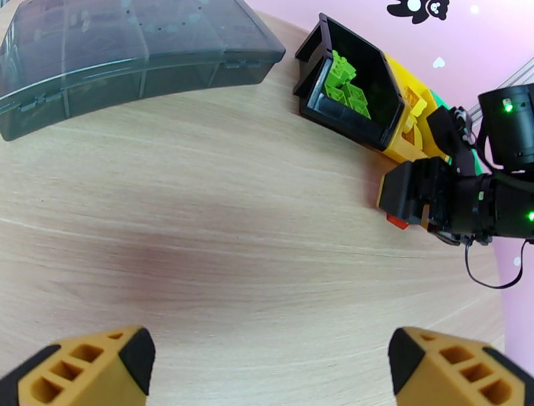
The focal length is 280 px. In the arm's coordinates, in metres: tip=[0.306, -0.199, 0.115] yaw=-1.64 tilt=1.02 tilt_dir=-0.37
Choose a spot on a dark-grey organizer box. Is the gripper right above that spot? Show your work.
Dark-grey organizer box: pixel (77, 57)
Going straight down, the gripper lands at: (203, 341)
Gap right in the picture ≈ -0.147 m
Gap up in the picture ≈ 0.176 m
Picture right, in the arm's axes = (cos(yaw), sin(yaw)) = (cos(-1.64), sin(-1.64)) = (-0.069, -0.998)
Picture up, in the arm's axes = (-sin(yaw), cos(yaw)) = (0.998, -0.069)
Move = gap right × picture right + gap up × picture up = -0.147 × (-0.069, -0.998) + 0.176 × (0.998, -0.069) = (0.186, 0.135) m
Target = tip + move = (0.306, -0.199) + (0.186, 0.135) = (0.492, -0.064) m
Distance to move = √(0.186² + 0.135²) = 0.230 m
Lined up (within 0.02 m)? 0.230 ≥ 0.02, so no
